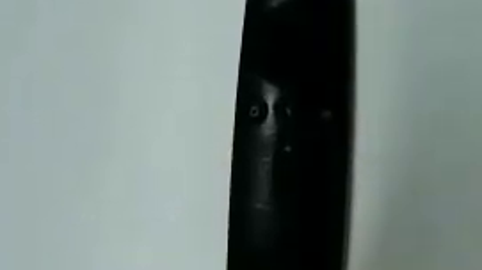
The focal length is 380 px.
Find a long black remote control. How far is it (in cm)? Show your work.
Pixel: (287, 155)
Edge pixels: (234, 149), (351, 156)
Size in the image = √((351 − 234)² + (156 − 149)²) = 117 px
Real size ≈ 4.0 cm
Depth = focal length × real size / size in the image = 380 × 4.0 / 117 = 13.0 cm
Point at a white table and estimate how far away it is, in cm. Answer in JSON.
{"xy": [57, 11], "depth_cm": 15.3}
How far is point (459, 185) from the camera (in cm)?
13.1
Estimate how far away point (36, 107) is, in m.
0.14
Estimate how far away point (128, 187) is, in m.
0.14
